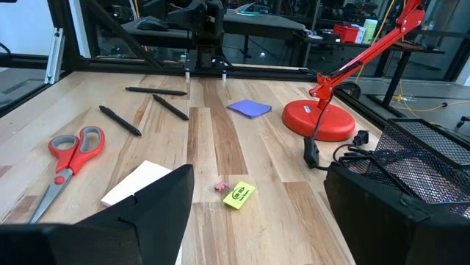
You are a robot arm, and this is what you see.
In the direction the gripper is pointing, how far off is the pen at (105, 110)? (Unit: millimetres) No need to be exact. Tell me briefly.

Approximately 345 millimetres.

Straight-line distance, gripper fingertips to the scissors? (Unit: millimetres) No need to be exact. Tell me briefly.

321 millimetres.

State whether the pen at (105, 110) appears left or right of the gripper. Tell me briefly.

Left, no doubt.

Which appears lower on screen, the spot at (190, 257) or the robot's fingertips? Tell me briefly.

The spot at (190, 257) is lower in the frame.

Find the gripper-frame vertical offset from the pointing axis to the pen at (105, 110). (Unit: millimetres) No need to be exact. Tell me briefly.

It's 64 millimetres down in the gripper's frame.

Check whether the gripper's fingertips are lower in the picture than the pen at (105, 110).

Yes.

